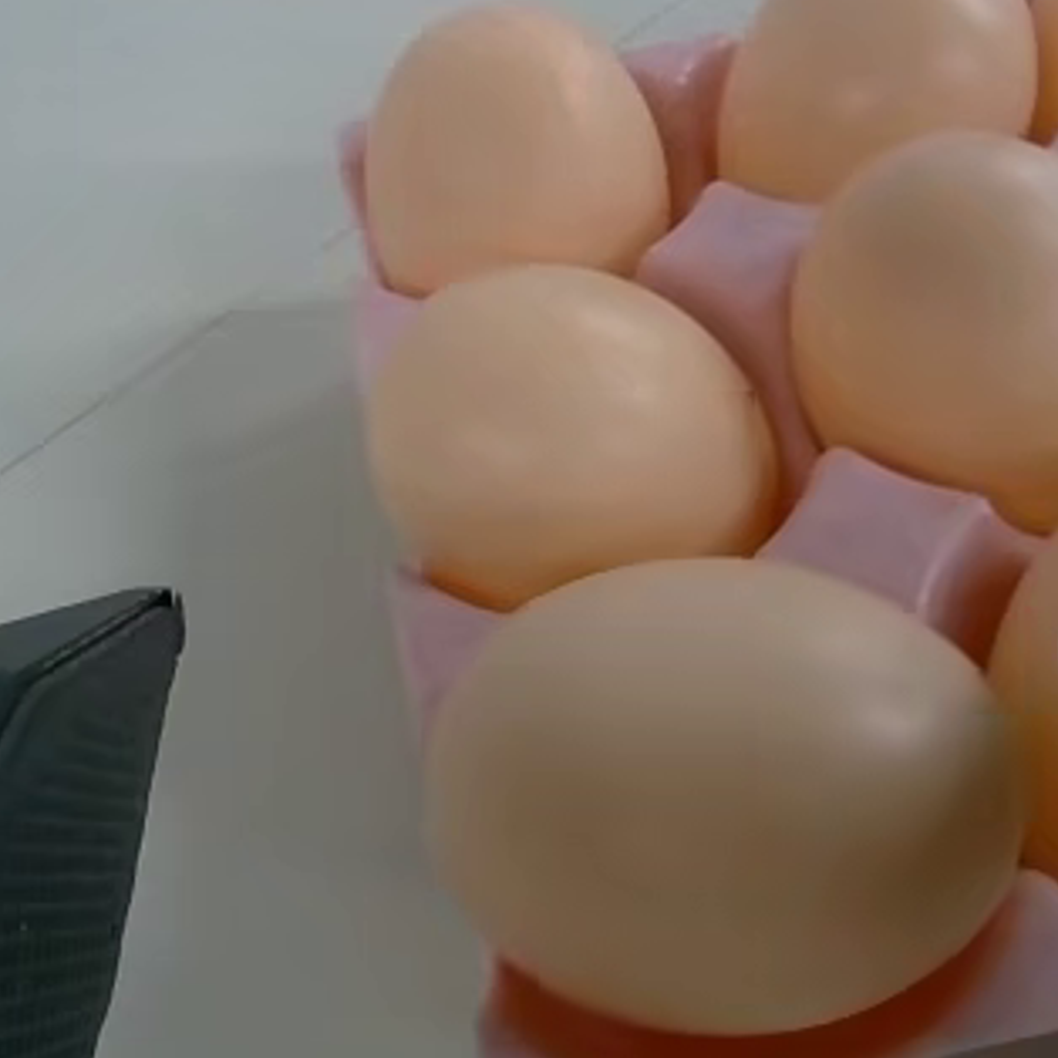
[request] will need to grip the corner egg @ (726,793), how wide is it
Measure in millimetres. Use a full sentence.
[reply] The corner egg @ (726,793) measures 46 millimetres across.
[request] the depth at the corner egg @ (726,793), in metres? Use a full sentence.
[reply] Seen from the camera, the corner egg @ (726,793) lies at a depth of 0.094 metres.
